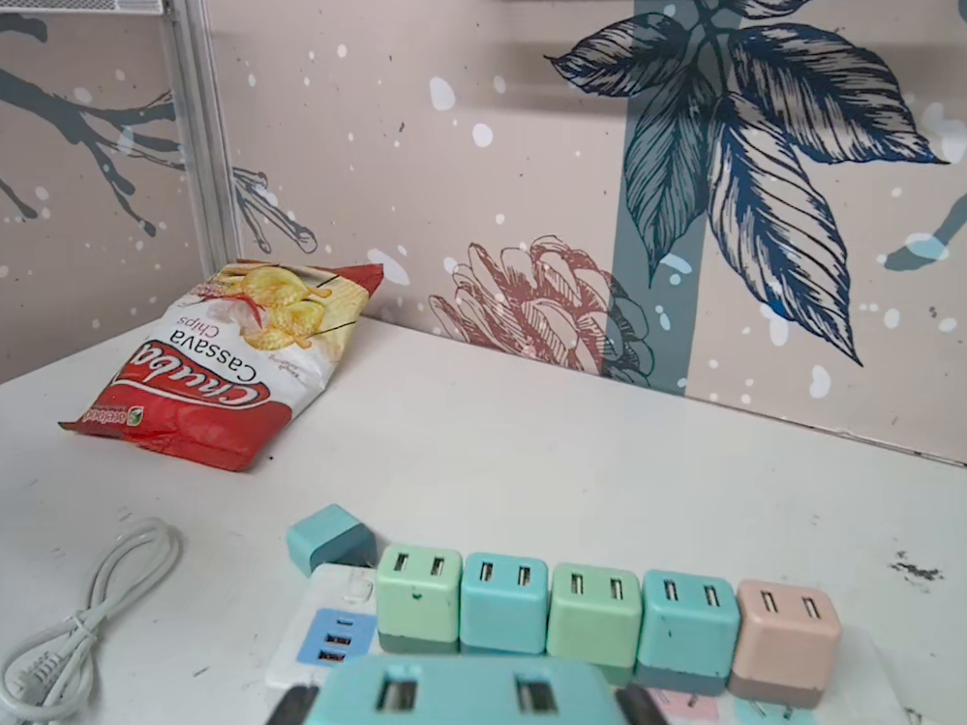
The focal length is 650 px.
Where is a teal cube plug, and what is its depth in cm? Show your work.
Pixel: (692, 610)
Edge pixels: (681, 691), (695, 575)
Span in the image = sqrt((695 - 681)^2 + (691 - 575)^2) = 117 px
Actual span ≈ 5.1 cm
Distance from the camera = focal length * actual span / span in the image = 650 * 5.1 / 117 = 28.3 cm
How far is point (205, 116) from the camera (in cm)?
84.3
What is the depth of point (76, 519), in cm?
46.5
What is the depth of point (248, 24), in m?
0.783
